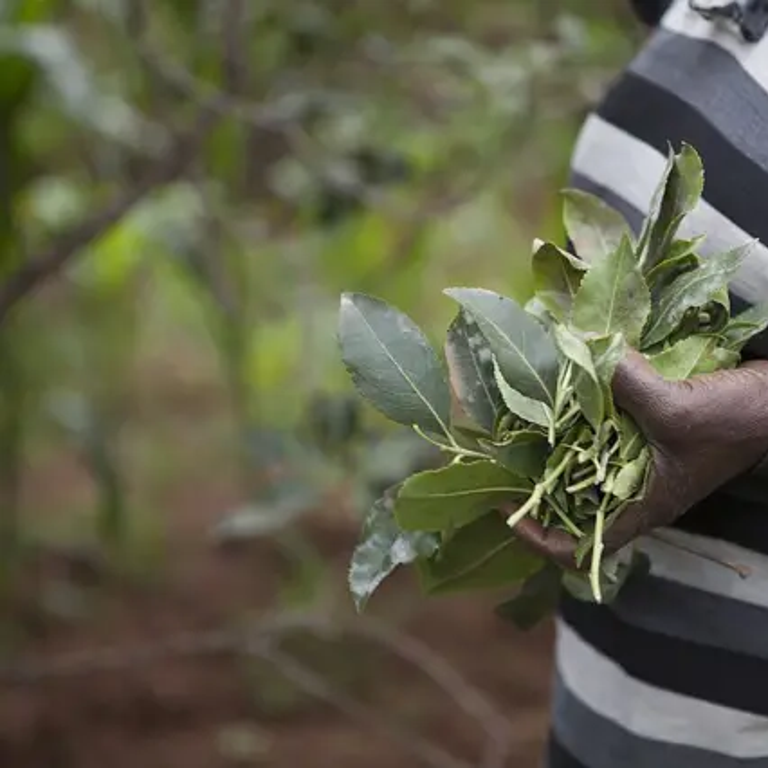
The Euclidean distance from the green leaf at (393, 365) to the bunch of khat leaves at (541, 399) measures 0.083 m.
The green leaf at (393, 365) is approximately 0.042 m in width.
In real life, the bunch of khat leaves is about 0.276 m long.
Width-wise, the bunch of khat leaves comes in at 0.174 m.
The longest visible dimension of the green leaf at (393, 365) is 0.086 m.
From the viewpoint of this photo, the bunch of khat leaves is 1.126 m away.
